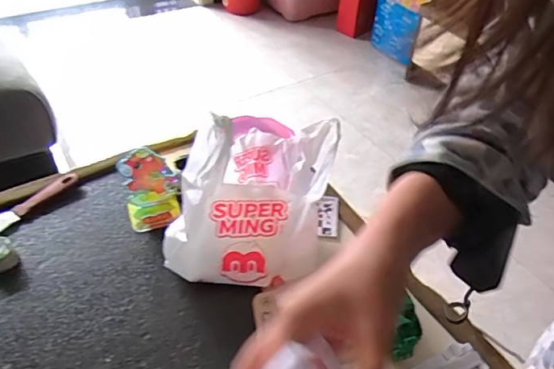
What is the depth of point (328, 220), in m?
0.814
